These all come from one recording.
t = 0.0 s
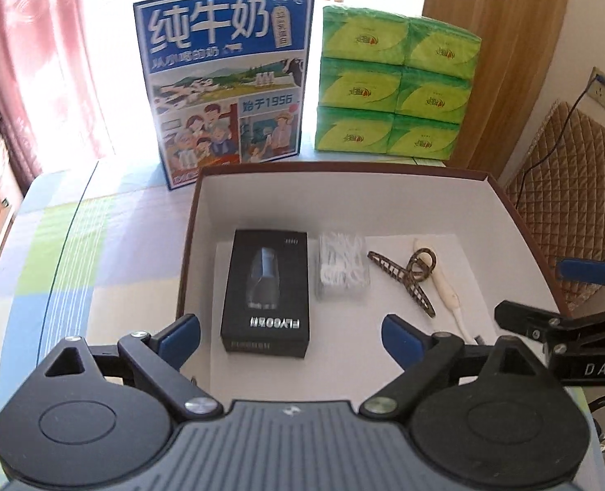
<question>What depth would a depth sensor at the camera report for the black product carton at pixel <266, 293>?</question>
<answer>Approximately 28.8cm.</answer>
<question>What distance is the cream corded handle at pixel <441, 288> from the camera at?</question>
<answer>Approximately 34.9cm.</answer>
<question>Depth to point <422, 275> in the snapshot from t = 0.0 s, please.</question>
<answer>Approximately 35.8cm.</answer>
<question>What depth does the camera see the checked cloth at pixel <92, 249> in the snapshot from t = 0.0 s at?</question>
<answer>Approximately 35.3cm.</answer>
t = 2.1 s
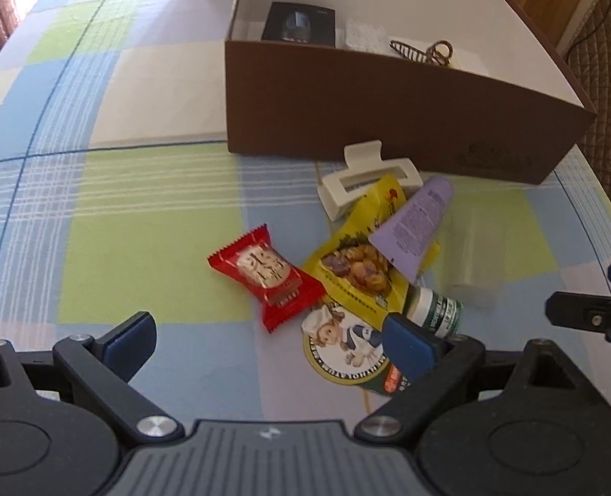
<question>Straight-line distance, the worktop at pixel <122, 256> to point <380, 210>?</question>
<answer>Approximately 20.8cm.</answer>
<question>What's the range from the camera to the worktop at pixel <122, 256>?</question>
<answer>Approximately 27.8cm.</answer>
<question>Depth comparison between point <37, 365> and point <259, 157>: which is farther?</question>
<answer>Point <259, 157>.</answer>
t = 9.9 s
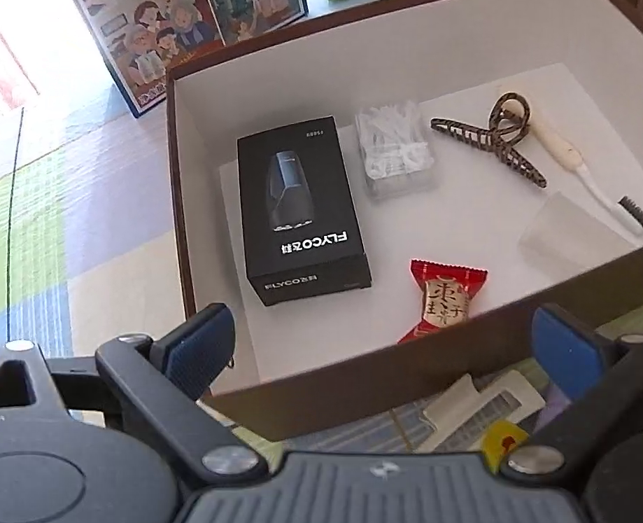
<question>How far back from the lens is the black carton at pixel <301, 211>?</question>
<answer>Approximately 36.3cm.</answer>
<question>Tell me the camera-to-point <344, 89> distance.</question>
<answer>Approximately 40.9cm.</answer>
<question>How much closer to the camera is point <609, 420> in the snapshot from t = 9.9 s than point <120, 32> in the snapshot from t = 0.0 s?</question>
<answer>77.2cm.</answer>
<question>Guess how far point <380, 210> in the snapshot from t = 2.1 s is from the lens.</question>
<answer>Approximately 30.0cm.</answer>
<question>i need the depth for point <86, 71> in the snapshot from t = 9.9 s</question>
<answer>Approximately 57.6cm.</answer>
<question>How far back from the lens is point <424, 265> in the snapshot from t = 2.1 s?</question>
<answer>Approximately 30.4cm.</answer>
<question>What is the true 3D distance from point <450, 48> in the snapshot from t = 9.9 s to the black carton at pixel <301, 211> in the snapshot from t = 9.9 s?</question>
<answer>Approximately 18.9cm.</answer>
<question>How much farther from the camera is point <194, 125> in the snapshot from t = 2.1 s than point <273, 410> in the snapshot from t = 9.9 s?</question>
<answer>8.5cm.</answer>
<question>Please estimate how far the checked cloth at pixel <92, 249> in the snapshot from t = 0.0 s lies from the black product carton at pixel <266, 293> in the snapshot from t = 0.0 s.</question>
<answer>Approximately 26.7cm.</answer>
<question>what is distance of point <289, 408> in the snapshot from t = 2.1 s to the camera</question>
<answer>Approximately 24.2cm.</answer>
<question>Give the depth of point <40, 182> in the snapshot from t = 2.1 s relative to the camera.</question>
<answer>Approximately 29.7cm.</answer>
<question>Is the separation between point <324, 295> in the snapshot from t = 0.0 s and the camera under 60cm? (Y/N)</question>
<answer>Y.</answer>
